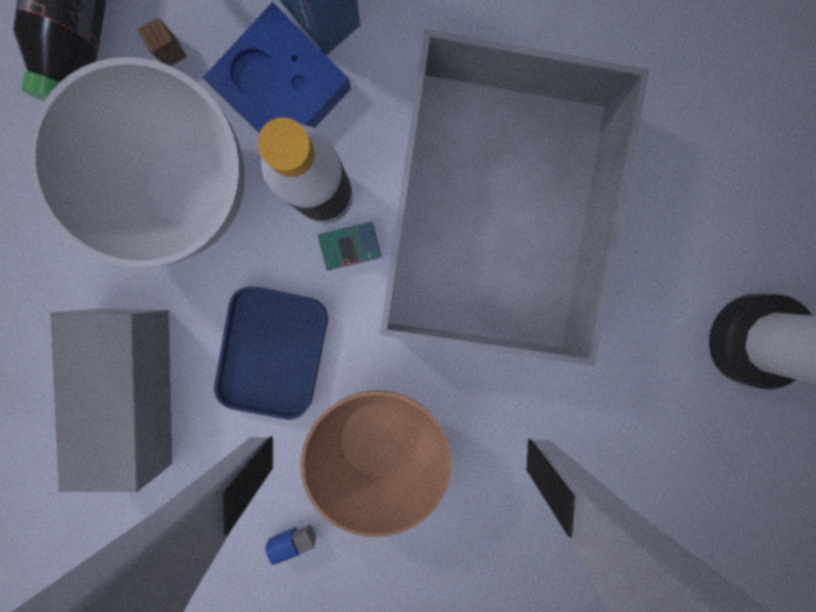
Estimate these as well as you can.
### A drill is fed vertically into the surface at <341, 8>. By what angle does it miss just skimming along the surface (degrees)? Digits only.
0

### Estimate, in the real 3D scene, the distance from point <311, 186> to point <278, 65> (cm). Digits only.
14.6

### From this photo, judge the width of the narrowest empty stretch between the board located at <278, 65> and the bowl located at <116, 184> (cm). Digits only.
2.3

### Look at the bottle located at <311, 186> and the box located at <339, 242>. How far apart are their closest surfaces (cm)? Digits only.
0.9

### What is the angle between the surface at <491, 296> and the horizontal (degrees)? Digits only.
0

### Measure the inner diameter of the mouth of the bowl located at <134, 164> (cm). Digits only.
13.7

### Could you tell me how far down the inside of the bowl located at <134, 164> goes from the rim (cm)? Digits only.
6.0

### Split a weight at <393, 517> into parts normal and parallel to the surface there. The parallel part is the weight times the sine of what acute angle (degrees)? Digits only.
68

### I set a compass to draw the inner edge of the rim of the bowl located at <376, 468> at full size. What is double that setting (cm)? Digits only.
11.7

